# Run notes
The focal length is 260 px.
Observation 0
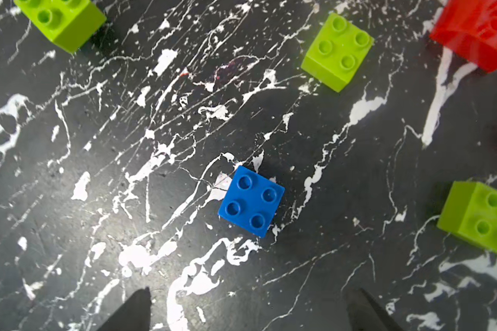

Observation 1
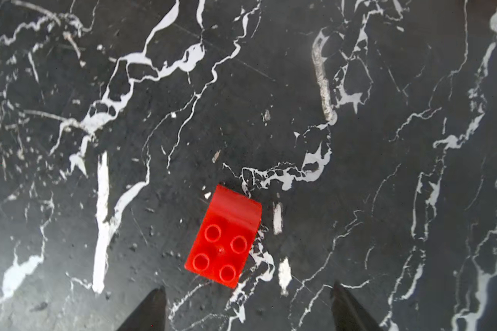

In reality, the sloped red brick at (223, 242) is 3.1 cm wide.
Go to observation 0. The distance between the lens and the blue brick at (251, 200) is 15.5 cm.
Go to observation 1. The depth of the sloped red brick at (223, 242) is 14.8 cm.
